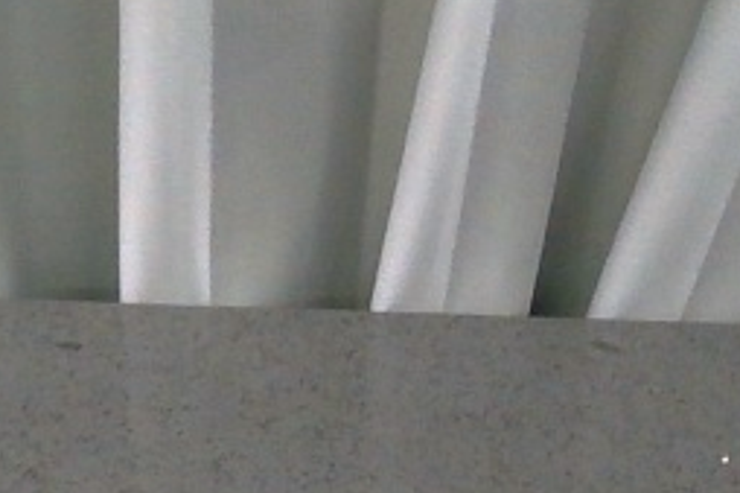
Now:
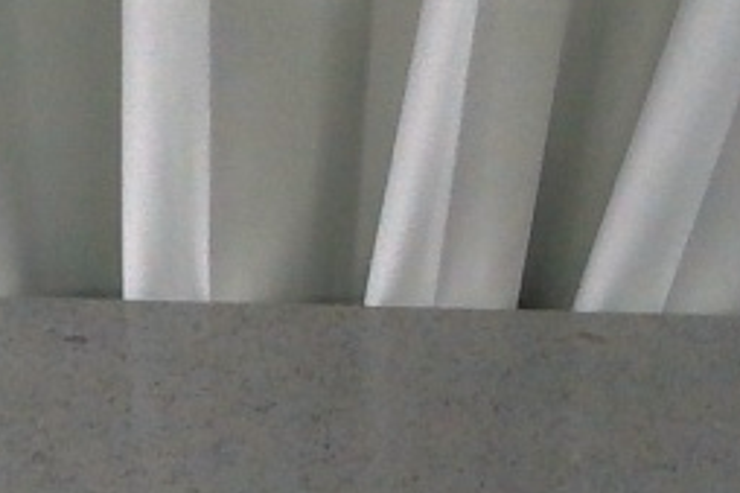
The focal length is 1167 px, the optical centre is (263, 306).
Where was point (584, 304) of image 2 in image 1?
[599, 311]
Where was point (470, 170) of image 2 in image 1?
[483, 175]
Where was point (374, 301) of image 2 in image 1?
[381, 307]
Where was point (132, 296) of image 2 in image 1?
[129, 299]
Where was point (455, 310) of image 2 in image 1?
[466, 317]
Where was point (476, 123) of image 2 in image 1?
[490, 127]
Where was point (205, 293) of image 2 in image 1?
[205, 297]
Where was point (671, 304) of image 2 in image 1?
[690, 312]
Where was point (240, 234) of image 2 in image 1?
[242, 238]
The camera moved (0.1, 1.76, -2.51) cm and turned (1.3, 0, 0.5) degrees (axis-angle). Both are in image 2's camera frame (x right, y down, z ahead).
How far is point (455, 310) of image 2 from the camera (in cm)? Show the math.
Match in image 1: (466, 317)
Lens distortion: small
Without the rotation = (466, 317) rotated by (-1.3, 0, -0.5) degrees = (466, 342)
Shift in y = 342 - 310 = 32 px
Pixels from centre = 342 - 306 = 36 px
Depth = (focal length * move down - pixels from centre * move ahead) / shift = (1167 * 1.76 - 36 * (-2.51)) / 32 = (2053.92 - (-90.36)) / 32 = 2144.28 / 32 = 67.0 cm
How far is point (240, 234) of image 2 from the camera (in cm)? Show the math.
Match in image 1: (242, 238)
Lens distortion: small
Without the rotation = (242, 238) rotated by (-1.3, 0, -0.5) degrees = (242, 265)
Shift in y = 265 - 234 = 31 px
Pixels from centre = 265 - 306 = -41 px
Depth = (focal length * move down - pixels from centre * move ahead) / shift = (1167 * 1.76 - (-41) * (-2.51)) / 31 = (2053.92 - 102.91) / 31 = 1951.01 / 31 = 62.9 cm
